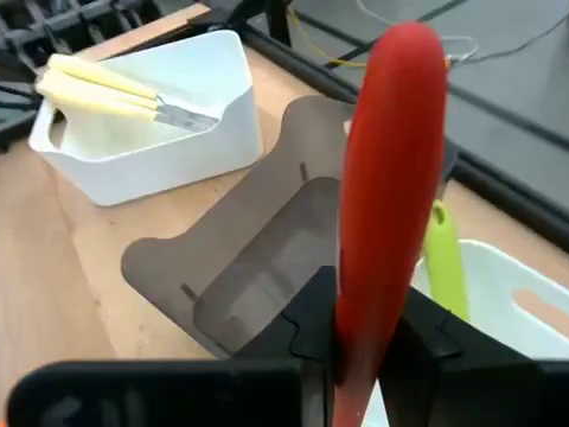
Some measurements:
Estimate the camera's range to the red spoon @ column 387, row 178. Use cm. Looks like 5.1 centimetres.
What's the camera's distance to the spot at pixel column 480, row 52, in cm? Roughly 192.6 centimetres.
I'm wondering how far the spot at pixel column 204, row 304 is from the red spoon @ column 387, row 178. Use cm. About 26.7 centimetres, straight-line.
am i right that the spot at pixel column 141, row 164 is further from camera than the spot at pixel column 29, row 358 Yep.
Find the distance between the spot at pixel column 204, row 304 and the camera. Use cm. Somewhere near 29.7 centimetres.
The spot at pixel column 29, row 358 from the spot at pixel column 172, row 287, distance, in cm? roughly 12.7 centimetres
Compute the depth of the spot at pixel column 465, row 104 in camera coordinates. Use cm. Its depth is about 168.5 centimetres.
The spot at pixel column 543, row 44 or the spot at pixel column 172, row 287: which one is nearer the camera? The spot at pixel column 172, row 287 is closer.
